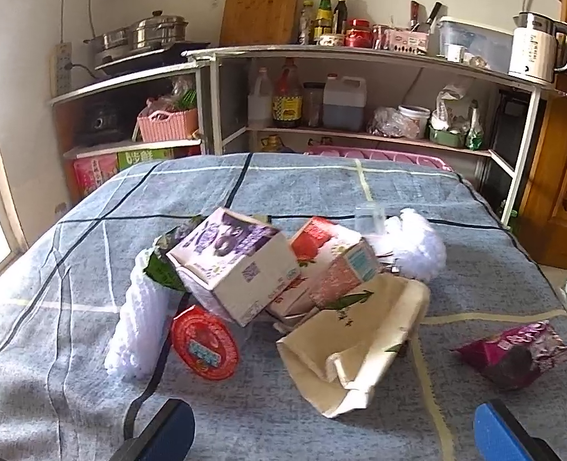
foreground pick, the spot at pixel (260, 289) vs the spot at pixel (317, 246):
The spot at pixel (260, 289)
dist the spot at pixel (385, 403) to the spot at pixel (189, 189):
37.9 centimetres
the spot at pixel (189, 189) camera distance:
46.1 centimetres
the spot at pixel (187, 420) range from camera:
9.8 centimetres
closer to camera (the spot at pixel (385, 403) vs the spot at pixel (478, 270)):
The spot at pixel (385, 403)
range to the spot at pixel (141, 99):
121.4 centimetres
